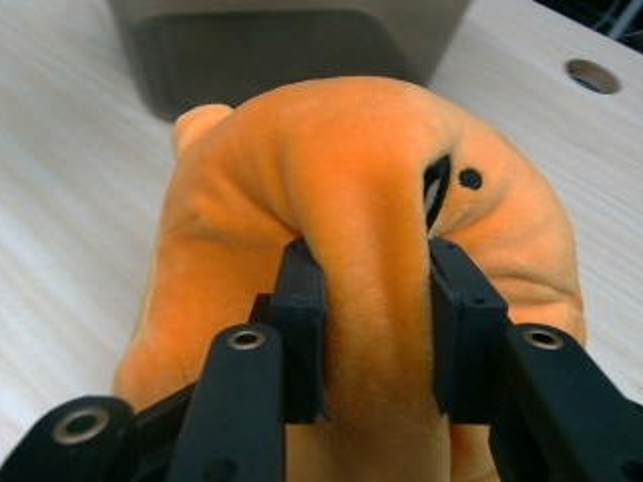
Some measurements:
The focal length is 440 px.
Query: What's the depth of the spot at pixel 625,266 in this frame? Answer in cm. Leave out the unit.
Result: 25.2
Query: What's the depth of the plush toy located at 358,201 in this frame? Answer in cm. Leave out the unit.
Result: 8.6
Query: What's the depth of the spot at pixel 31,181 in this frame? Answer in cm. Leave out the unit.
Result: 22.8
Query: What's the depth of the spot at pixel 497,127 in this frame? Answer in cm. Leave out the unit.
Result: 31.0
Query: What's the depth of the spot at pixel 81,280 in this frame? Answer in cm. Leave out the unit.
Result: 20.1
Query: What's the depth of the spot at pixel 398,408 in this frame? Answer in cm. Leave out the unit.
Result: 8.4
